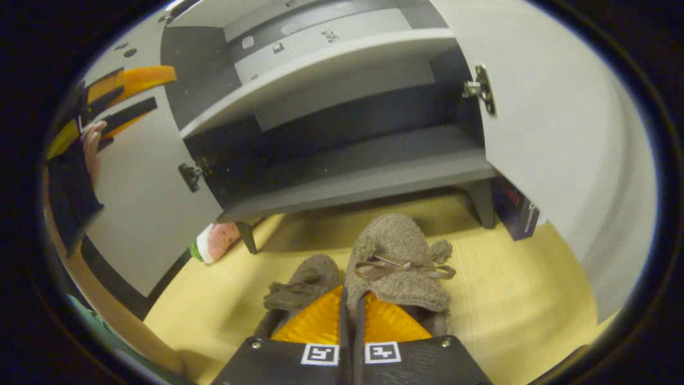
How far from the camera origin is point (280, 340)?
0.204ft

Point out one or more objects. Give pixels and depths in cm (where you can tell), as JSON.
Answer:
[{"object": "shoe cabinet", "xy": [350, 179], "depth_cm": 31.0}, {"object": "yellow wooden floor", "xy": [517, 301]}]

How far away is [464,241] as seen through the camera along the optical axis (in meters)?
0.26

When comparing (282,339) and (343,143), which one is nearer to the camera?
(282,339)

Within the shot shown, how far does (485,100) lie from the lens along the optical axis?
163 millimetres

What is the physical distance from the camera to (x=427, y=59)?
35.1cm

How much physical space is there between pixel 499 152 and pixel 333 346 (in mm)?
245

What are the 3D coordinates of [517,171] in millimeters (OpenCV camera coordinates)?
(172, -27, 147)

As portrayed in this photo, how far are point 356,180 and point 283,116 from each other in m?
0.36

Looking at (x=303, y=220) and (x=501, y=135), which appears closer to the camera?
(x=501, y=135)

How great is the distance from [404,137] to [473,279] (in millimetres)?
351

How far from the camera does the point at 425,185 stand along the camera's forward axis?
0.24 m

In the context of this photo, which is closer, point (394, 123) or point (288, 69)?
point (288, 69)

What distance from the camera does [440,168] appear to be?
25.4 cm

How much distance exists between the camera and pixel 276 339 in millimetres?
69

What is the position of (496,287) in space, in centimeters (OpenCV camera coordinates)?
(18.7, 12.8, 17.1)

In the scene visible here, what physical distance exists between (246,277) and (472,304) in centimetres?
38.7

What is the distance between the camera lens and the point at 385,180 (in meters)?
0.27
